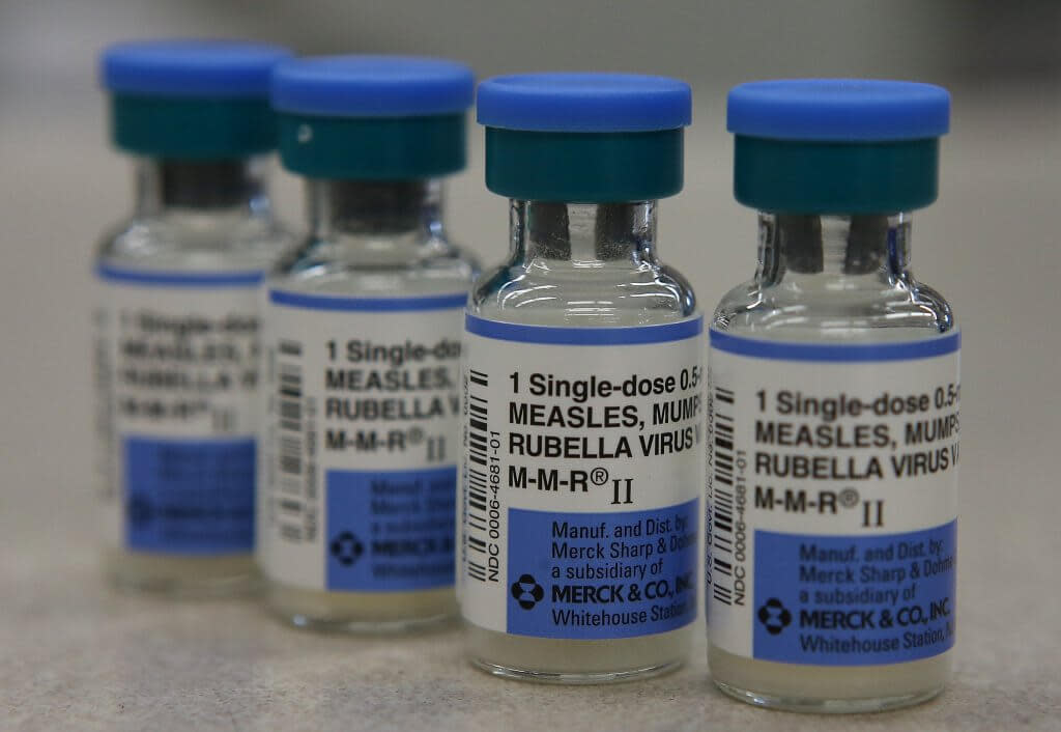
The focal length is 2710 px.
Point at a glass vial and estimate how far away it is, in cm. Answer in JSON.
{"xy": [833, 406], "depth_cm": 17.4}
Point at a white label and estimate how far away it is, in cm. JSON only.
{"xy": [833, 500], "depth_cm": 17.5}
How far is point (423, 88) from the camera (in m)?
0.194
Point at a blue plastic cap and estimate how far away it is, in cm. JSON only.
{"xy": [838, 111], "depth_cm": 17.1}
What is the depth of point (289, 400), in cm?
20.0
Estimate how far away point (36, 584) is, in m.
0.217
